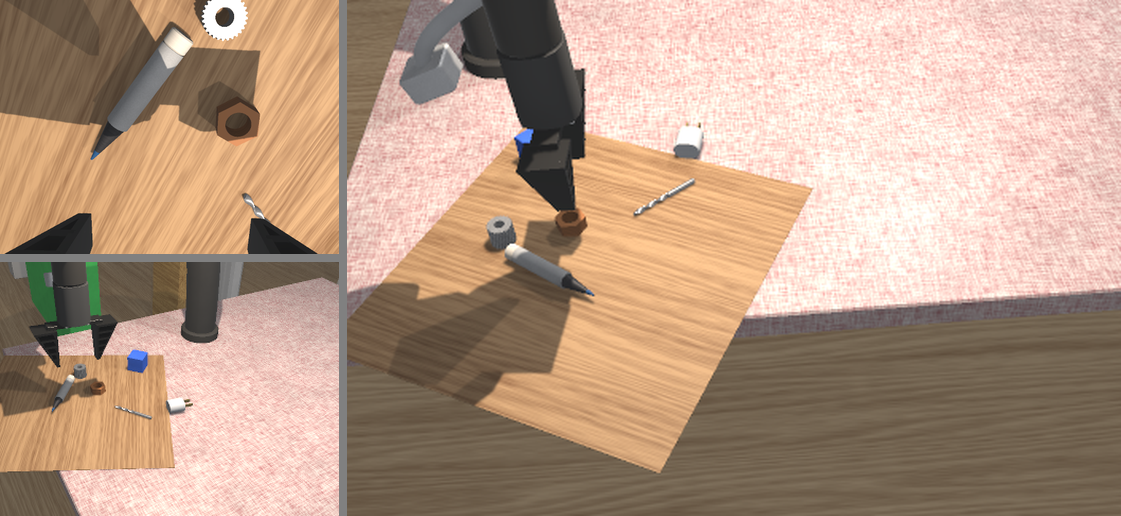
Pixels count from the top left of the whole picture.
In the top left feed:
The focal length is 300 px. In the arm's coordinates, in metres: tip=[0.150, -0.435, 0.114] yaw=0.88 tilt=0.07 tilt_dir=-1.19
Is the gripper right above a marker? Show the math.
Marker: pixel (144, 86)
Where the gripper would land: (179, 141)
Gap right in the image: about -0.022 m
Gap up in the image: about 0.042 m
Image right, in the arm's axes = (cos(yaw), sin(yaw)) = (cos(0.88), sin(0.88)) = (0.637, 0.771)
Image up, in the arm's axes = (-sin(yaw), cos(yaw)) = (-0.771, 0.637)
Move = gap right * image right + gap up * image up = -0.022 * (0.637, 0.771) + 0.042 * (-0.771, 0.637) = (-0.046, 0.010) m
Target = tip + move = (0.150, -0.435) + (-0.046, 0.010) = (0.104, -0.425) m
Distance to move = sqrt((-0.046)^2 + 0.010^2) = 0.047 m
Lined up (within 0.02 m)? 0.047 >= 0.02, so no
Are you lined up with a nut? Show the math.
Nut: pixel (239, 132)
Where the gripper would land: (179, 141)
Gap right in the image: about 0.039 m
Gap up in the image: about 0.012 m
Image right, in the arm's axes = (cos(yaw), sin(yaw)) = (cos(0.88), sin(0.88)) = (0.637, 0.771)
Image up, in the arm's axes = (-sin(yaw), cos(yaw)) = (-0.771, 0.637)
Move = gap right * image right + gap up * image up = 0.039 * (0.637, 0.771) + 0.012 * (-0.771, 0.637) = (0.016, 0.038) m
Target = tip + move = (0.150, -0.435) + (0.016, 0.038) = (0.166, -0.397) m
Distance to move = sqrt(0.016^2 + 0.038^2) = 0.041 m
Lined up (within 0.02 m)? 0.041 >= 0.02, so no
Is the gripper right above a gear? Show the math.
Gear: pixel (234, 16)
Where the gripper would land: (179, 141)
Gap right in the image: about 0.027 m
Gap up in the image: about 0.083 m
Image right, in the arm's axes = (cos(yaw), sin(yaw)) = (cos(0.88), sin(0.88)) = (0.637, 0.771)
Image up, in the arm's axes = (-sin(yaw), cos(yaw)) = (-0.771, 0.637)
Move = gap right * image right + gap up * image up = 0.027 * (0.637, 0.771) + 0.083 * (-0.771, 0.637) = (-0.047, 0.074) m
Target = tip + move = (0.150, -0.435) + (-0.047, 0.074) = (0.103, -0.361) m
Distance to move = sqrt((-0.047)^2 + 0.074^2) = 0.088 m
Lined up (within 0.02 m)? 0.088 >= 0.02, so no
